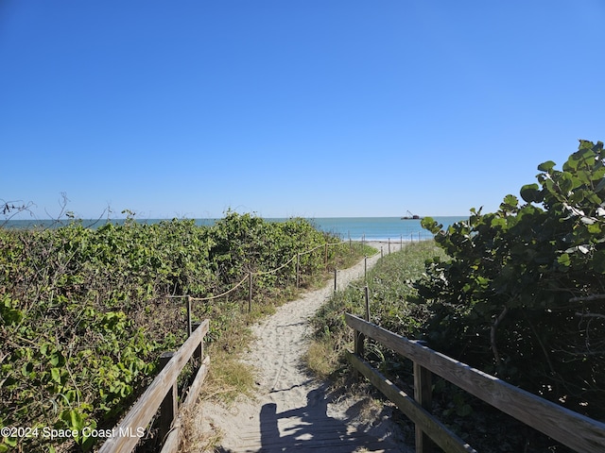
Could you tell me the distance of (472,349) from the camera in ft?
13.8

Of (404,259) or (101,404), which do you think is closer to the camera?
(101,404)

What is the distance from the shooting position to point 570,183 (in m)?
2.64

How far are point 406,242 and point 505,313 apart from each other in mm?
33056

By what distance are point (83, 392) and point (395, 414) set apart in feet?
10.8

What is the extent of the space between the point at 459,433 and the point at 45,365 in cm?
381

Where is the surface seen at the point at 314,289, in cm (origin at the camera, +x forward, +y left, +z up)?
(1377, -43, -227)

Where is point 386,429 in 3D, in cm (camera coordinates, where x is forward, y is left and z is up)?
(421, -92, -225)

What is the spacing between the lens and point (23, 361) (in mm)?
2631

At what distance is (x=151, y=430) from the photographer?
372cm

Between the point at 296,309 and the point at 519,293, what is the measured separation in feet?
27.8

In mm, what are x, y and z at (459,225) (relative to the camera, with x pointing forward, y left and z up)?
(3793, -1567, 14)

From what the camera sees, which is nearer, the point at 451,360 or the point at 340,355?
the point at 451,360

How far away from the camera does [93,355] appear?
3453 millimetres

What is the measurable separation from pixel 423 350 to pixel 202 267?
6224mm

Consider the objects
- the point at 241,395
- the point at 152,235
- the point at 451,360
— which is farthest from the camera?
the point at 152,235

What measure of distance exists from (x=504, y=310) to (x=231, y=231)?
934 cm

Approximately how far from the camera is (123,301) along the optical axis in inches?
183

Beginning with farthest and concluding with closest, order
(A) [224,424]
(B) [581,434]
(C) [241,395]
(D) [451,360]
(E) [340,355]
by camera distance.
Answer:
(E) [340,355] > (C) [241,395] > (A) [224,424] > (D) [451,360] > (B) [581,434]

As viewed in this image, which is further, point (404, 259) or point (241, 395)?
point (404, 259)

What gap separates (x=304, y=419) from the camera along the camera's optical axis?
15.4ft

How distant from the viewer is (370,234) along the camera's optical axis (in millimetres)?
68125

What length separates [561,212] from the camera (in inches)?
111
